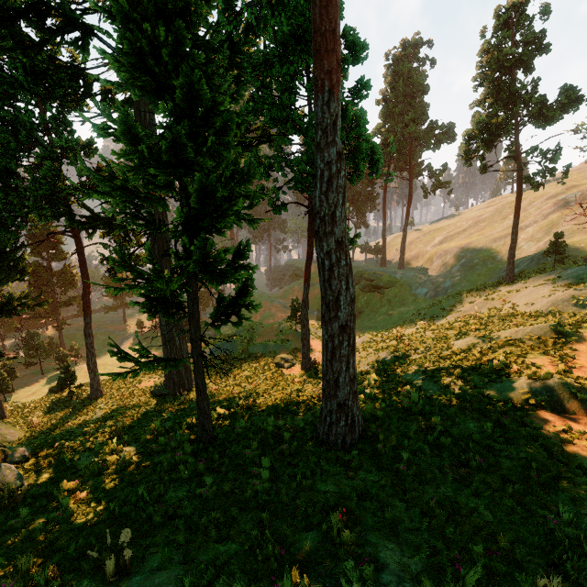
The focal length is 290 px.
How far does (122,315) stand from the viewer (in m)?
68.1

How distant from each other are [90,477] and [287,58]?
20.1 m

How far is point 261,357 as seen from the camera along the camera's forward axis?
25.7m

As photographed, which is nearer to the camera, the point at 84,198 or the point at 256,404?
the point at 84,198

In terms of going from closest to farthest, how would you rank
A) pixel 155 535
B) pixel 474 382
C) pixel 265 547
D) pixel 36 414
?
pixel 265 547
pixel 155 535
pixel 474 382
pixel 36 414

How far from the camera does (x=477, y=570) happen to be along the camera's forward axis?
411 cm

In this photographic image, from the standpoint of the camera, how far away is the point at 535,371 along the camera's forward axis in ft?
29.7

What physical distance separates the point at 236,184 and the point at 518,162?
2867 cm

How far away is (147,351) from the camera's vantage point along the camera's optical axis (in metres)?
7.74

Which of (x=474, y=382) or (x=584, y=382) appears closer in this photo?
(x=584, y=382)

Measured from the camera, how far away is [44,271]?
150 ft

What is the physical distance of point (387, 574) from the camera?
4070 mm

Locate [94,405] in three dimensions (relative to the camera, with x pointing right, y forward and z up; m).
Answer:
(-16.00, 23.66, -9.06)

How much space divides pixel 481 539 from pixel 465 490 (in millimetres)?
1343

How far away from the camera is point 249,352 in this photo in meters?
28.3

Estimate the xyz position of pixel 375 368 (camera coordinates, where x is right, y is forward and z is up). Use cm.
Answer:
(444, 1589, -405)

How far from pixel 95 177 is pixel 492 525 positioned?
11058mm

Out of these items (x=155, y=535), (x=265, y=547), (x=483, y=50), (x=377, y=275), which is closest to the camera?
(x=265, y=547)

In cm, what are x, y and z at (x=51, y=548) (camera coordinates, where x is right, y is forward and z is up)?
(-475, 577, -500)

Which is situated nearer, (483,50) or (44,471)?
(44,471)

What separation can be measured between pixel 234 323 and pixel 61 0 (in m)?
17.7

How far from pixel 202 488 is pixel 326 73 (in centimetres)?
1052

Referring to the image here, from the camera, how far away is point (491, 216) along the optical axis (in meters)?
54.9
